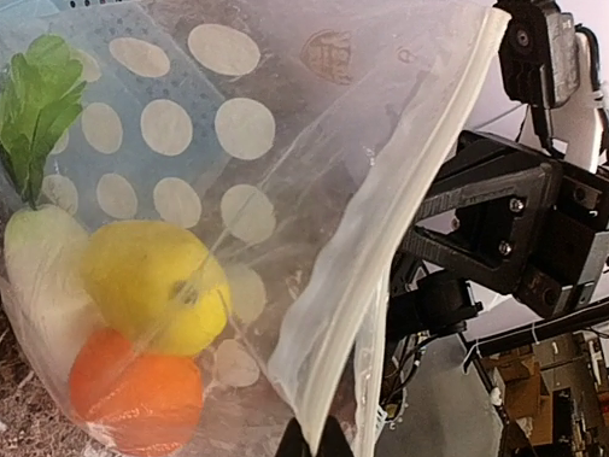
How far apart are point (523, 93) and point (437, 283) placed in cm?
38.6

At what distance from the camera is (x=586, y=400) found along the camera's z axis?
341.7cm

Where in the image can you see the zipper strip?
[411, 200]

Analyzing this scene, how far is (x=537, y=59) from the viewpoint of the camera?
0.153 metres

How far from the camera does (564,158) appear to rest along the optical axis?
0.566ft

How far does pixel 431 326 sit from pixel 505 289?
0.371 meters

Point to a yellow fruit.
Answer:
(159, 286)

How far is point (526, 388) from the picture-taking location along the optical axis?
9.444 feet

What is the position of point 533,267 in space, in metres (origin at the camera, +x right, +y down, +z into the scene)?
(0.107, 0.019, 0.173)

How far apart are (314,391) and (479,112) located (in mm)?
656

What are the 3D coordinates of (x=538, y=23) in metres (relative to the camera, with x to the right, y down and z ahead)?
(0.099, -0.086, 0.140)

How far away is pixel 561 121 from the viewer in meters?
0.166

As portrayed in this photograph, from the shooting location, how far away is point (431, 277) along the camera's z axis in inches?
21.06

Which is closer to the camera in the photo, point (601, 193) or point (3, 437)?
point (601, 193)

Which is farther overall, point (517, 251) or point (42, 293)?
point (42, 293)

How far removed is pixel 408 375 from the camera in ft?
1.945

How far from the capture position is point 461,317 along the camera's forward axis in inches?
19.75

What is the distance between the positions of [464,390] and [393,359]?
11.02 inches

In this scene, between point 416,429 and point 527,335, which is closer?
point 416,429
